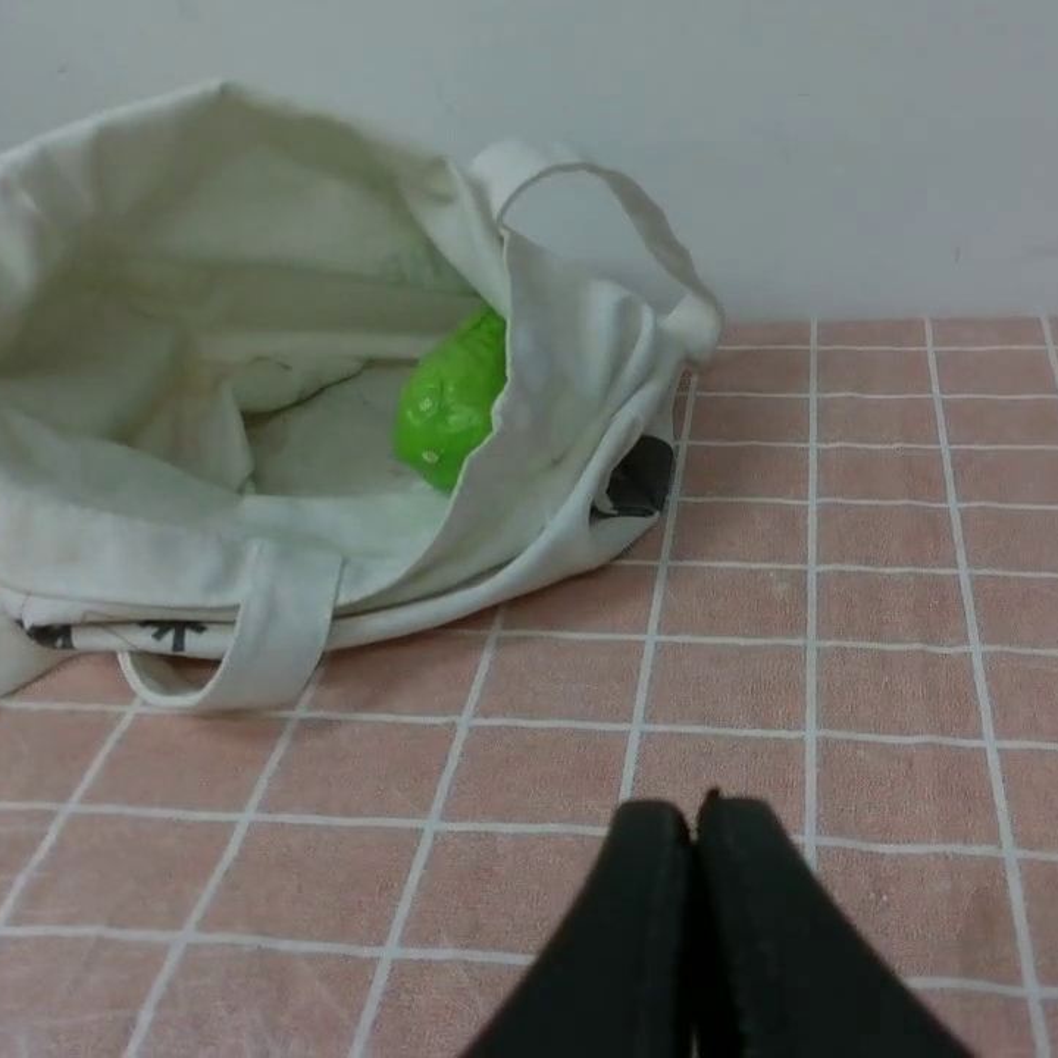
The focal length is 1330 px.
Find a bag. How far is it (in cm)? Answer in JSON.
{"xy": [121, 545], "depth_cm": 37.3}
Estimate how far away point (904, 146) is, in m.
0.562
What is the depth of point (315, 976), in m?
0.311
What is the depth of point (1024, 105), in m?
0.548
